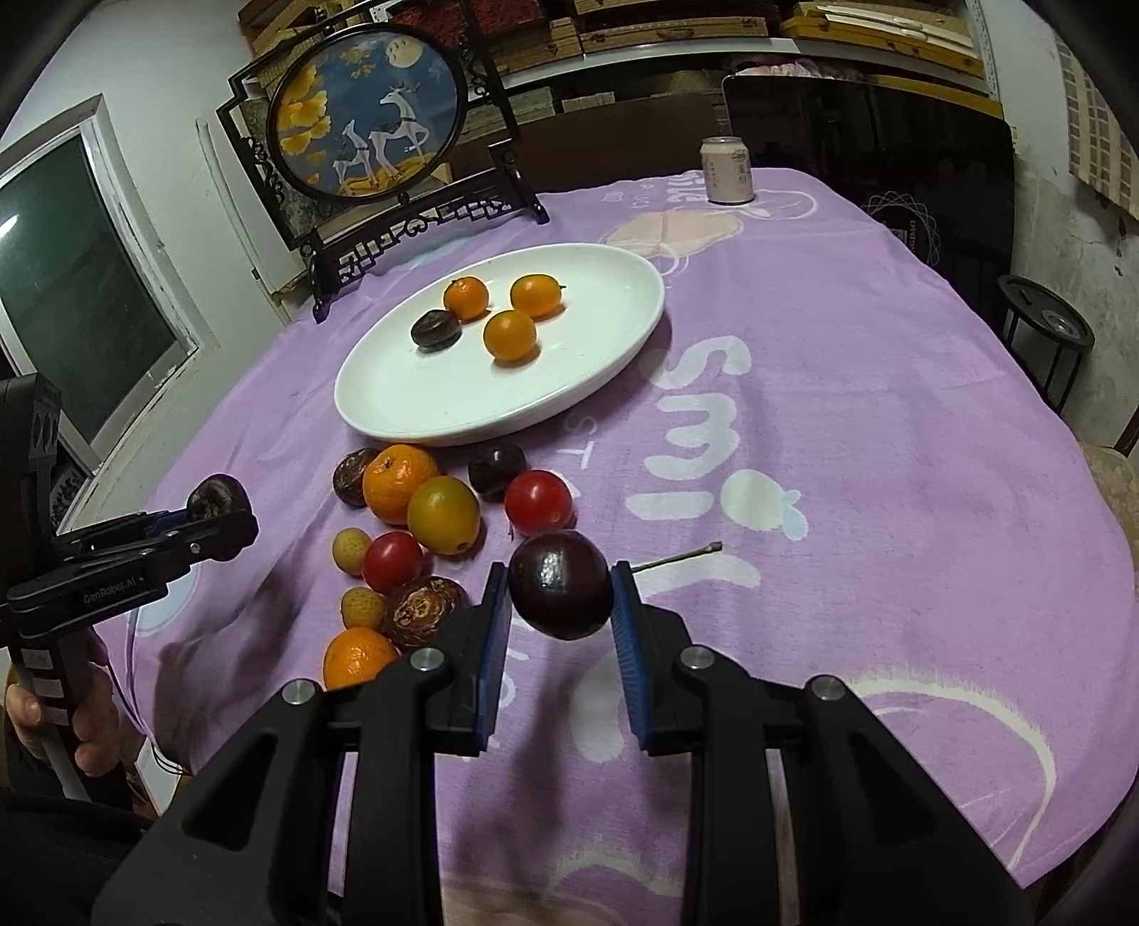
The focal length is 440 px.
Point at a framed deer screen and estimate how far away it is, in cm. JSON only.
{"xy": [371, 122], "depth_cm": 44.5}
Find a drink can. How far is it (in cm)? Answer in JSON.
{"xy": [727, 172], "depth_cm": 43.2}
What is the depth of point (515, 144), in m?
0.536
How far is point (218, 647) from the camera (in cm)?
19.5
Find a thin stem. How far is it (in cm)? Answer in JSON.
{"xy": [678, 558], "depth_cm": 17.6}
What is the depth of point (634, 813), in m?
0.107
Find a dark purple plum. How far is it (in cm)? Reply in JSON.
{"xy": [561, 585], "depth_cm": 10.6}
